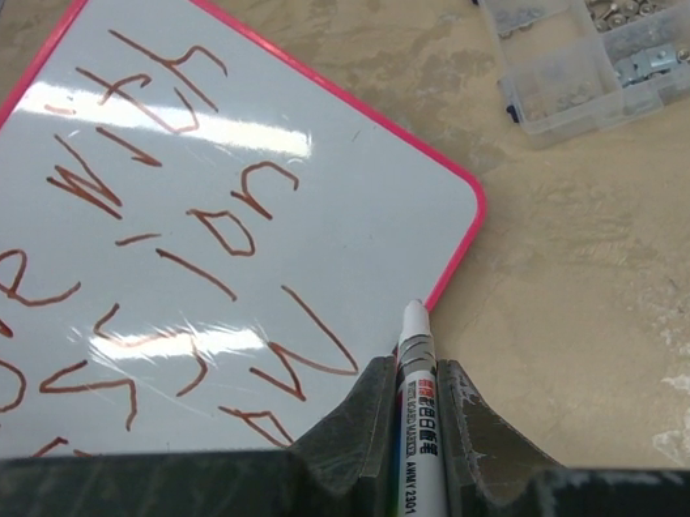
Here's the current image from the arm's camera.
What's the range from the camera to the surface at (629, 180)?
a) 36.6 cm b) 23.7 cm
a
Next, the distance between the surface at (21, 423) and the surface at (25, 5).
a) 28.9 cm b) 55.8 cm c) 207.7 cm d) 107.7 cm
b
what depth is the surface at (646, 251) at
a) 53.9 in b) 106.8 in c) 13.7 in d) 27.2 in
c
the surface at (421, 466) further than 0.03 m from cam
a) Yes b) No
a
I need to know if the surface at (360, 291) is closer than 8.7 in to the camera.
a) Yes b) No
b
